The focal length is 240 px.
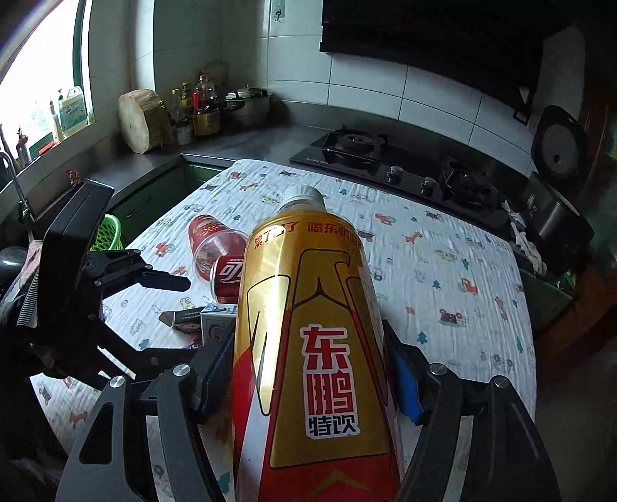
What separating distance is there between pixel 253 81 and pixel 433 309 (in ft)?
4.118

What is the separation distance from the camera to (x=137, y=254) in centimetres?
20.4

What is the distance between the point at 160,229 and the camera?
0.408m

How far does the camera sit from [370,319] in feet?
0.282

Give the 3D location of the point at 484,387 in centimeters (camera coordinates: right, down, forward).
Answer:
(6.7, 4.7, 6.2)

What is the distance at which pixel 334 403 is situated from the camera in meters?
0.063

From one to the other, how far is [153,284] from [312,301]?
19.6 centimetres

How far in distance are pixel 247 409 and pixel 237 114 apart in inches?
43.40

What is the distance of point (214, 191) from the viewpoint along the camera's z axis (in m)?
0.510

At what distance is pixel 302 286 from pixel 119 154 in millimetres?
1281

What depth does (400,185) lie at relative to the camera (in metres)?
0.608

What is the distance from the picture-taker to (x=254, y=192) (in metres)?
0.510

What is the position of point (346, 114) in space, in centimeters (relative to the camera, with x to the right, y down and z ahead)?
(17.3, -65.8, 89.9)

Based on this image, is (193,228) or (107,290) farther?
(193,228)

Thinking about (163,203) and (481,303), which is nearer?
(481,303)

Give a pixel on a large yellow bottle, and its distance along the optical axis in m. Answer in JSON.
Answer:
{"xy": [308, 328], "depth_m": 0.076}

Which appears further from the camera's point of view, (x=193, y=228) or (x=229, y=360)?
(x=193, y=228)

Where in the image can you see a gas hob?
(405,170)

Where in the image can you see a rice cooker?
[559, 162]

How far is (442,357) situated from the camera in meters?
0.260
